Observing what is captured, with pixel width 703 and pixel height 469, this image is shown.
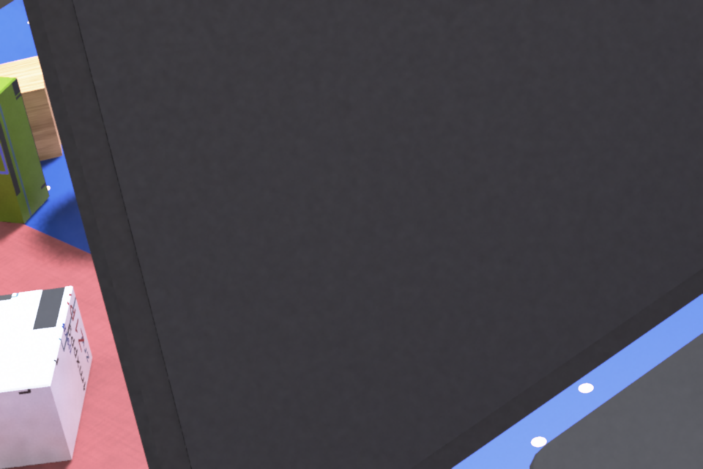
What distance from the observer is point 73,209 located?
1.057 meters

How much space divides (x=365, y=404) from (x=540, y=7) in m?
0.132

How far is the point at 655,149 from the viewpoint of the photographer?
647mm

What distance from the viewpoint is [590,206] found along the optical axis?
63.4cm

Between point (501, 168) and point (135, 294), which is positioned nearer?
point (135, 294)

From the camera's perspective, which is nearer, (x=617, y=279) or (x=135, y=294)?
(x=135, y=294)

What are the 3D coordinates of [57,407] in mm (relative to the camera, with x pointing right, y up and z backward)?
(-129, -76, -848)

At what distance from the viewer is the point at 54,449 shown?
859 mm

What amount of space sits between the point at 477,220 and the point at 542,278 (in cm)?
4.2

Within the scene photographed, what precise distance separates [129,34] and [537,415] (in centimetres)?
39.6

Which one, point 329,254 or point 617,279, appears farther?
point 617,279

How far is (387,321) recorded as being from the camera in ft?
1.929

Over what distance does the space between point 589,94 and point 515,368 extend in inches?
3.68

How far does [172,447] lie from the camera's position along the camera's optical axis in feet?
1.795

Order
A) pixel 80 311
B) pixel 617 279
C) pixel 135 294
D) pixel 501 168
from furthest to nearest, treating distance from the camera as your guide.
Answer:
pixel 80 311, pixel 617 279, pixel 501 168, pixel 135 294

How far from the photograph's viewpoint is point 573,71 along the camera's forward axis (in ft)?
1.994

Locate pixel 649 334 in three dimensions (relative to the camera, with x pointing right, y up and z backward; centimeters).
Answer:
(13.5, -4.5, -87.7)

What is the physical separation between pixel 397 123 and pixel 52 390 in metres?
0.330

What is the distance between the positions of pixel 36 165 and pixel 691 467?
43.6 cm

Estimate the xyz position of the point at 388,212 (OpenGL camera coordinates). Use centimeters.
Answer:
(1.1, 0.7, -57.3)

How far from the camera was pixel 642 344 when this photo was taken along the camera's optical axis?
0.871m

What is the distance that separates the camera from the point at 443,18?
56.3 cm

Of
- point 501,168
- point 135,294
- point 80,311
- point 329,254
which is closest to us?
point 135,294
